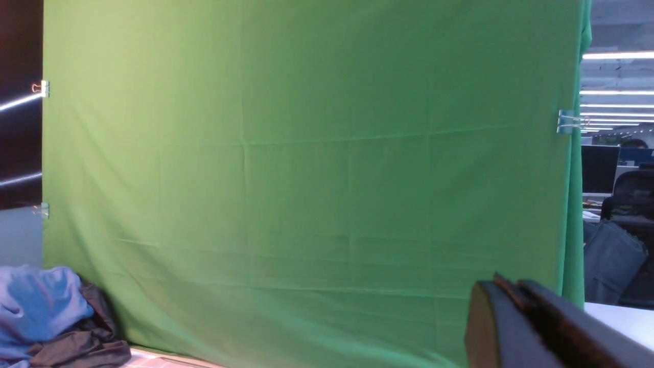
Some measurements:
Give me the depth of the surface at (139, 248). I'd estimate 35.9 inches.
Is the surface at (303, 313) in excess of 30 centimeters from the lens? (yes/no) Yes
